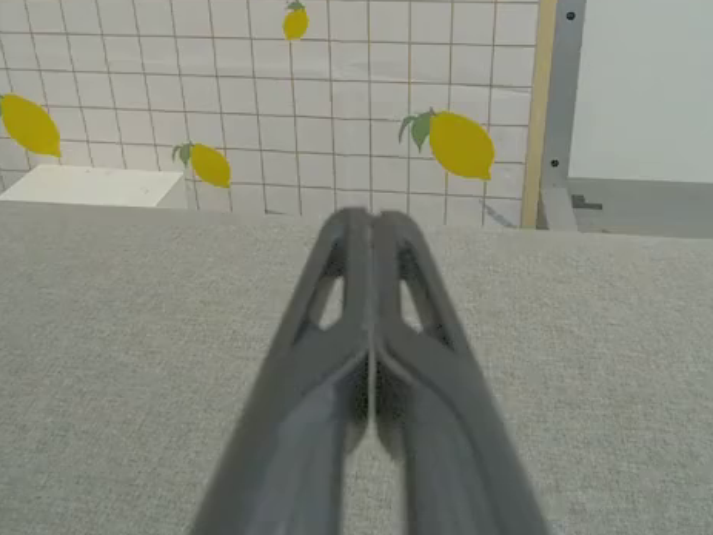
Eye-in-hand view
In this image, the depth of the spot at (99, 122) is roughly 99.7 centimeters.
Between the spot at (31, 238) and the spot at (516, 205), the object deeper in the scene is the spot at (516, 205).
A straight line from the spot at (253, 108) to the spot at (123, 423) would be 69.9 centimeters long.
